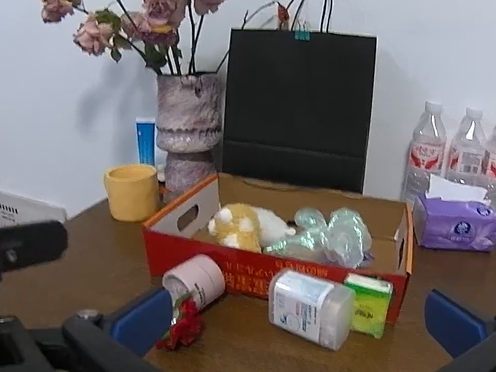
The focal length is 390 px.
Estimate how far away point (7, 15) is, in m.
0.858
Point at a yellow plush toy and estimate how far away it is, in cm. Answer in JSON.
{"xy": [240, 230], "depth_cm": 49.2}
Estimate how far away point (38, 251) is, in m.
0.141
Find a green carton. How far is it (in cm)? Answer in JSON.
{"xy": [370, 302], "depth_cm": 39.4}
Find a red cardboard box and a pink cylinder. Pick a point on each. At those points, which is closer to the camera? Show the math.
Red cardboard box: at (174, 250), depth ≈ 46.4 cm
Pink cylinder: at (194, 279), depth ≈ 40.8 cm
Comparison: 40.8 < 46.4
Closer to the camera: pink cylinder
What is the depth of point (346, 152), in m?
0.644
